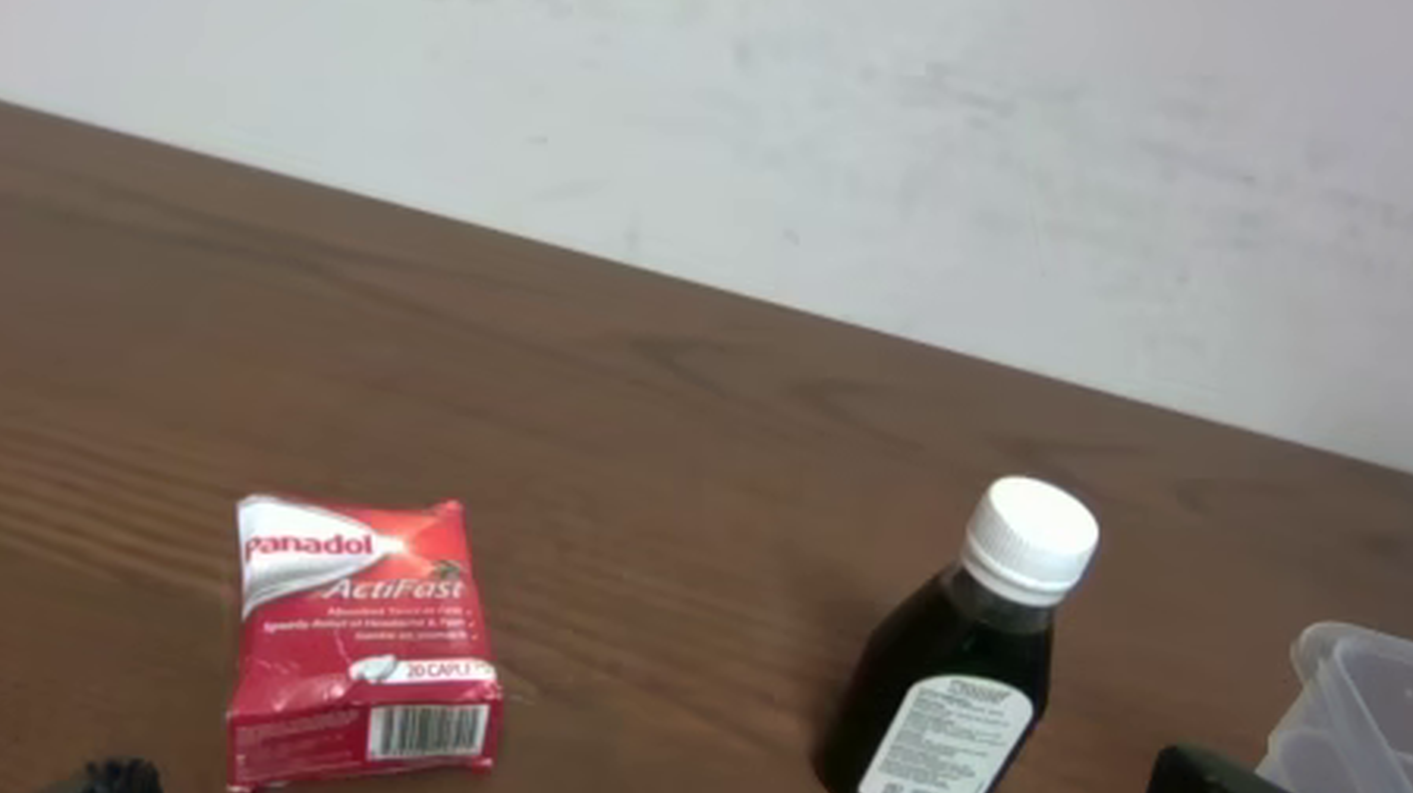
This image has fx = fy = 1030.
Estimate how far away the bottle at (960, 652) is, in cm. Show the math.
Real size ≈ 4.5 cm
Edge pixels: (891, 618), (1046, 695)
Size in the image = √((1046 - 891)² + (695 - 618)²) = 173 px
Depth = focal length × real size / size in the image = 1030 × 4.5 / 173 = 26.8 cm
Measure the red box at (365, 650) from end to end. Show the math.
Real size ≈ 7.8 cm
Edge pixels: (365, 511), (365, 772)
Size in the image = 772 - 511 = 261 px
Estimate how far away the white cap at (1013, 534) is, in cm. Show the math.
Real size ≈ 3.0 cm
Edge pixels: (973, 514), (1083, 569)
Size in the image = √((1083 - 973)² + (569 - 514)²) = 123 px
Depth = focal length × real size / size in the image = 1030 × 3.0 / 123 = 25.1 cm
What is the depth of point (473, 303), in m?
0.532
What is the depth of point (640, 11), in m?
0.543
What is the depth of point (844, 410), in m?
0.521
